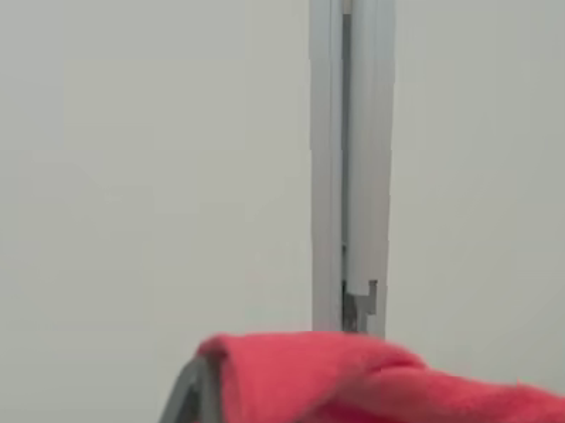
Question: In this picture, how far from the camera is the surface at (463,321)?
A. 70.5 centimeters
B. 257.2 centimeters
C. 134.7 centimeters
Answer: A. 70.5 centimeters

Question: From the camera's point of view, is the surface at (326,222) more than 100 centimeters away?
A. No
B. Yes
Answer: A. No

Question: what's the real distance the surface at (463,321) to the surface at (366,50)
A. 13.3 centimeters
B. 59.3 centimeters
C. 28.1 centimeters
Answer: C. 28.1 centimeters

Question: What's the depth of the surface at (249,111) in this frame?
A. 318.6 centimeters
B. 109.1 centimeters
C. 63.8 centimeters
D. 186.4 centimeters
Answer: C. 63.8 centimeters

Question: I'd like the distance from the camera to the surface at (445,323).
A. 8.2 centimeters
B. 34.2 centimeters
C. 16.7 centimeters
D. 70.0 centimeters
Answer: D. 70.0 centimeters

Question: What's the z-distance of the surface at (547,195) from the camera?
A. 38.3 centimeters
B. 70.8 centimeters
C. 130.7 centimeters
Answer: B. 70.8 centimeters

